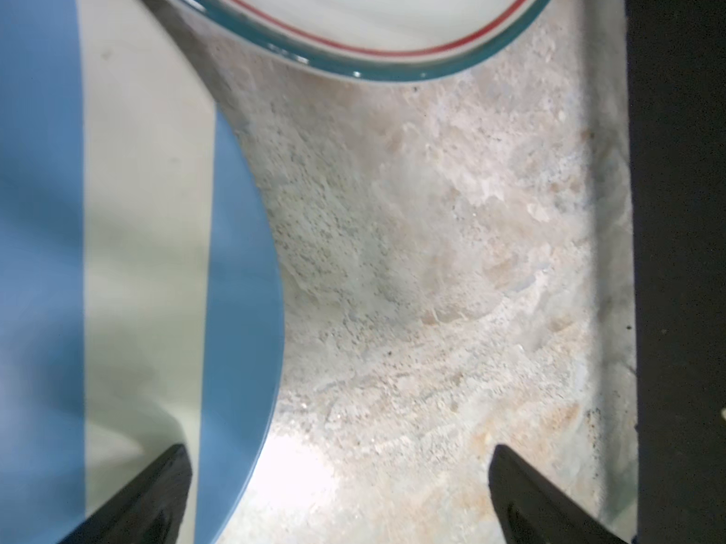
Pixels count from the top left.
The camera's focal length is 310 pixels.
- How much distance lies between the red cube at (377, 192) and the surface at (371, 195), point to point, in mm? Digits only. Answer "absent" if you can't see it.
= absent
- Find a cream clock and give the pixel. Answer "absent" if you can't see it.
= absent
- How distant is the surface at (668, 476) from the surface at (302, 19), in mm? Digits only.
= 260
